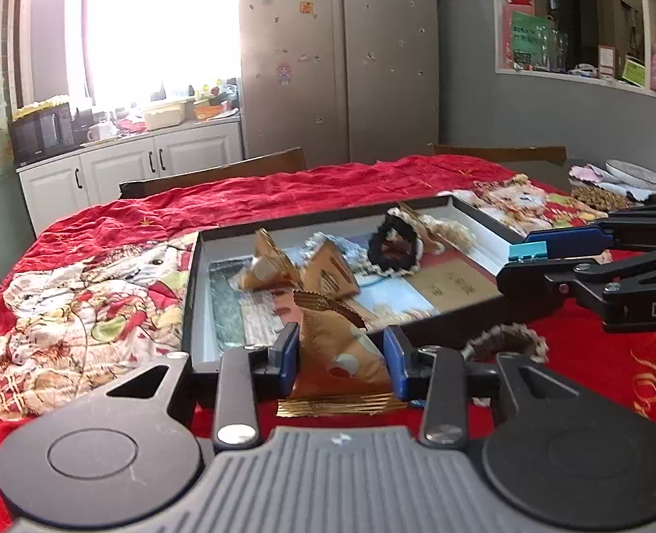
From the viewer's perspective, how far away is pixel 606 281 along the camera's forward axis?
11.9 centimetres

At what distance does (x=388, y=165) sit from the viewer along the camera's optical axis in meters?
0.685

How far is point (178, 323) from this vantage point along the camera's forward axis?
0.978ft

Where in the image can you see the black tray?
[188,300]

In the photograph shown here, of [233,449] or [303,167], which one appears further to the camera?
[303,167]

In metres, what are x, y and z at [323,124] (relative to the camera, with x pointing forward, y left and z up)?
(1.428, 0.023, 0.601)

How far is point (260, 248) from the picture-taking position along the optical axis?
322 mm

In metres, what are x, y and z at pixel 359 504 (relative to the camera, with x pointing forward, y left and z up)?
(0.043, -0.004, -0.035)

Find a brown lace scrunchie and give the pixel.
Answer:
(504,339)

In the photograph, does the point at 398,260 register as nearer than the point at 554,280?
No

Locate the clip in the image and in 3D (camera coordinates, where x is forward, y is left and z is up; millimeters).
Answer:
[529,250], at (194, -123, 9)

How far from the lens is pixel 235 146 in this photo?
5.577ft

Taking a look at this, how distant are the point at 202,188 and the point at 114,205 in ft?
0.561

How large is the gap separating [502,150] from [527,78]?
0.452 m

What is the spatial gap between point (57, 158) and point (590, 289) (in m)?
2.101

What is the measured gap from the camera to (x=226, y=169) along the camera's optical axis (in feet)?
2.716

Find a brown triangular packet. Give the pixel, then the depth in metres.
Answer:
(342, 353), 0.137 metres

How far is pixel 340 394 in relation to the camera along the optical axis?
140 mm

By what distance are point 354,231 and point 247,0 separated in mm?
1263

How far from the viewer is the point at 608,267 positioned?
4.72 inches

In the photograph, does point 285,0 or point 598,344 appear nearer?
point 598,344
